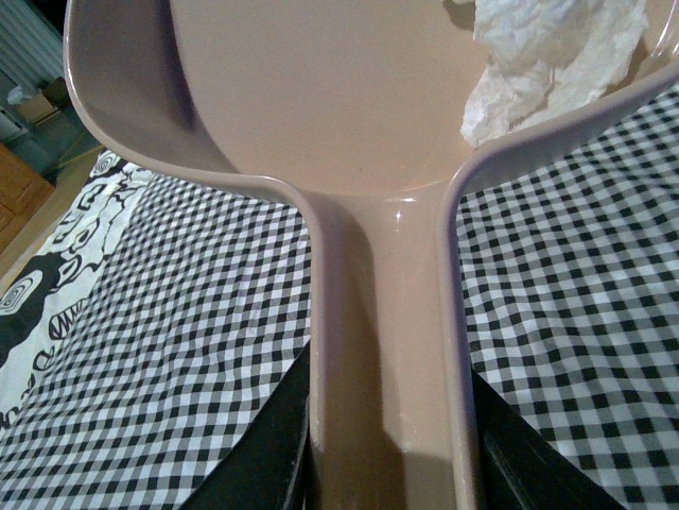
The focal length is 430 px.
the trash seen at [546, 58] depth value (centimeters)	13.2
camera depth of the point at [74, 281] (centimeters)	80.3
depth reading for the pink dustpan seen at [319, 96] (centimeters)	17.7
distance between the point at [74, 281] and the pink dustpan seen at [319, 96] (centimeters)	80.7
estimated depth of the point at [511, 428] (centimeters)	7.7
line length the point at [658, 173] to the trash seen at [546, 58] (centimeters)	39.0
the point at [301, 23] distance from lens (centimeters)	18.4
